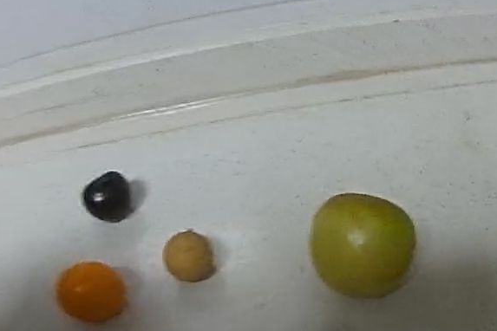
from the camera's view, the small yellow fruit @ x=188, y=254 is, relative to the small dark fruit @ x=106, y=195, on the right.
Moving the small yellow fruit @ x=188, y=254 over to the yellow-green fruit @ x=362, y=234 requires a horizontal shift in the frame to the right.
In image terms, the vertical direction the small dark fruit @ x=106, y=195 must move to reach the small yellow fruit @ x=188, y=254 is down.
